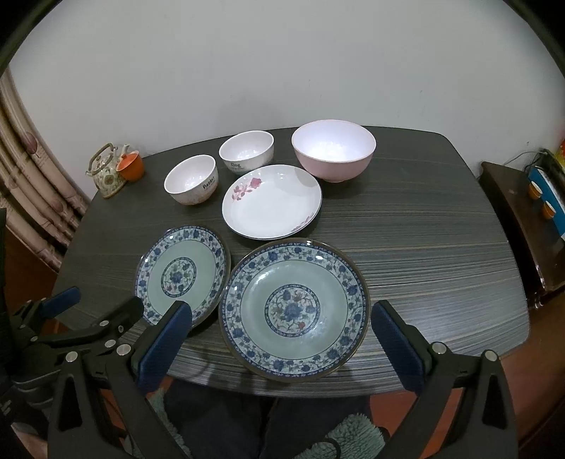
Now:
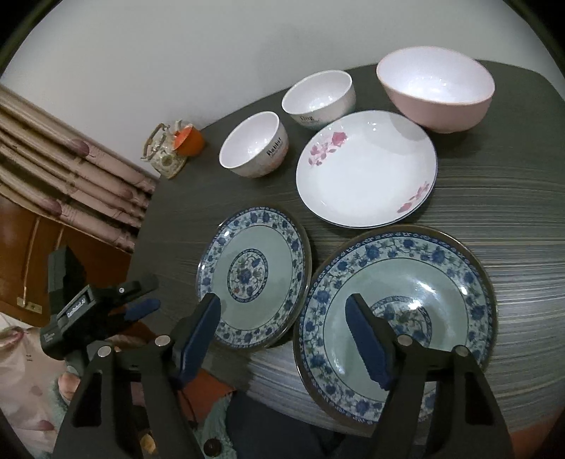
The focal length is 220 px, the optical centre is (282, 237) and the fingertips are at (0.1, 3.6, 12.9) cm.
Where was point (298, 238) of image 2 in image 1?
[221, 247]
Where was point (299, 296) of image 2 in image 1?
[221, 286]
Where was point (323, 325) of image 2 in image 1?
[239, 307]
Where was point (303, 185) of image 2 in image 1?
[226, 212]
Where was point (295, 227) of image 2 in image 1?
[219, 240]
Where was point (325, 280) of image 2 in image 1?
[239, 275]
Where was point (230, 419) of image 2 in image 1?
[167, 407]
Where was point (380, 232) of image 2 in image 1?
[278, 243]
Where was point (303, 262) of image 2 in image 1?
[224, 263]
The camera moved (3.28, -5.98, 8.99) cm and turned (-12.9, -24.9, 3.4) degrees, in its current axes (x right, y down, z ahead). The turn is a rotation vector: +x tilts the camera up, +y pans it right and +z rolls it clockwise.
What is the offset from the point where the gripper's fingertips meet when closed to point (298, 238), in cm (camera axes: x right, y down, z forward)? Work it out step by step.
Match in image 1: (221, 247)
Lens distortion: small
Without the rotation = (221, 247) rotated by (12.9, 24.9, -3.4) degrees = (318, 197)
Disparity in y = 197 - 238 = -41 px
Pixels from centre = 197 - 237 = -40 px
Depth = (focal length × move down - pixels from centre × move ahead) / disparity = (220 × (-5.98) - (-40) × 8.99) / (-41) = (-1315.6 - (-359.6)) / (-41) = -956 / (-41) = 23.3 cm
Right of the camera = (x - centre x) × depth / focal length = (298 - 282) × 23.3 / 220 = 1.7 cm
Down from the camera = (y - centre y) × depth / focal length = (238 - 237) × 23.3 / 220 = 0.1 cm
Offset = (right, down, depth) - fingertips = (1.7, 0.1, 23.3) - (0.1, 3.6, 12.9) = (1.6, -3.5, 10.4) cm
Between the fingers? no
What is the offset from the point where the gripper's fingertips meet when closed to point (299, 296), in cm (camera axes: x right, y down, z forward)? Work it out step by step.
Match in image 1: (221, 286)
Lens distortion: small
Without the rotation = (221, 286) rotated by (12.9, 24.9, -3.4) degrees = (320, 235)
Disparity in y = 235 - 296 = -61 px
Pixels from centre = 235 - 237 = -2 px
Depth = (focal length × move down - pixels from centre × move ahead) / disparity = (220 × (-5.98) - (-2) × 8.99) / (-61) = (-1315.6 - (-17.98)) / (-61) = -1297.62 / (-61) = 21.3 cm
Right of the camera ≈ 1.7 cm
Down from the camera ≈ 5.9 cm
Offset = (right, down, depth) - fingertips = (1.7, 5.9, 21.3) - (0.1, 3.6, 12.9) = (1.6, 2.3, 8.4) cm
Between the fingers? no
